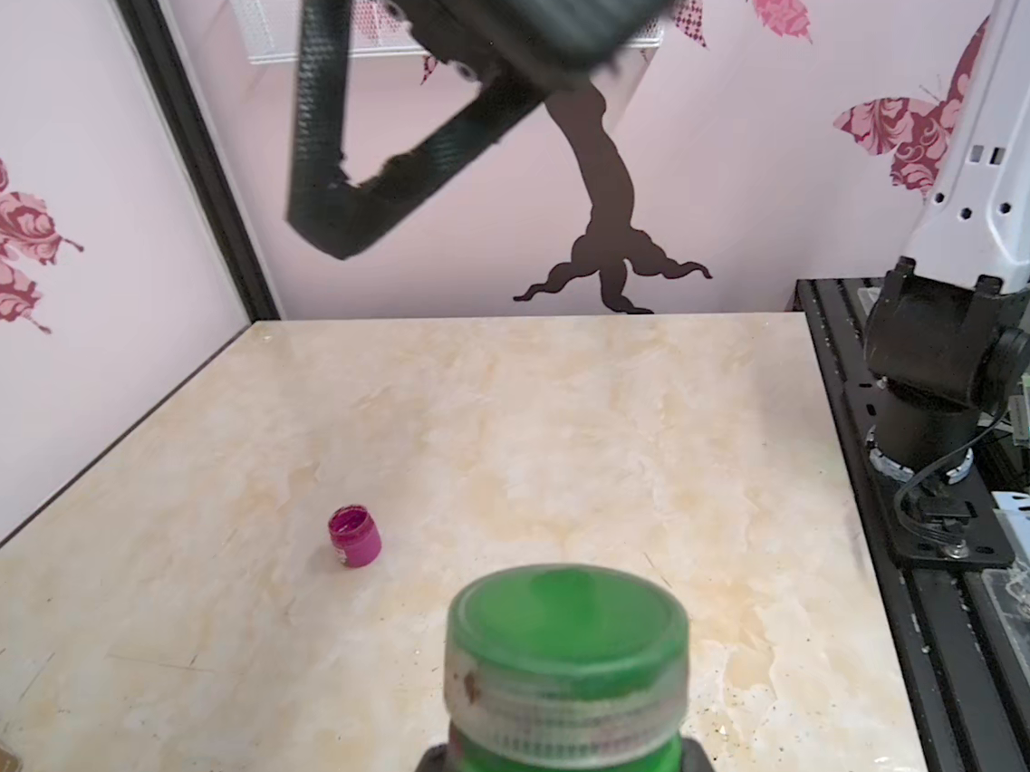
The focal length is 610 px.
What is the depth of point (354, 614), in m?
0.426
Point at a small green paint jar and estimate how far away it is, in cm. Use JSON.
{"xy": [565, 669], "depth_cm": 6.9}
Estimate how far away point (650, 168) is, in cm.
70.9
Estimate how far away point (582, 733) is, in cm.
6.9
